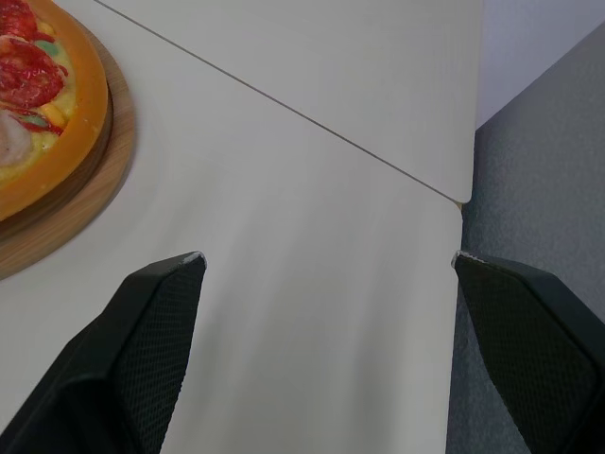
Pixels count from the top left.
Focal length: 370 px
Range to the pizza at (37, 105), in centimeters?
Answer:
17.9 centimetres
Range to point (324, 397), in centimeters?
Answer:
18.0 centimetres
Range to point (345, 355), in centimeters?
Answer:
19.4 centimetres
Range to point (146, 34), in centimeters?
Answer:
23.8 centimetres
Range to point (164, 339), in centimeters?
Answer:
7.3 centimetres
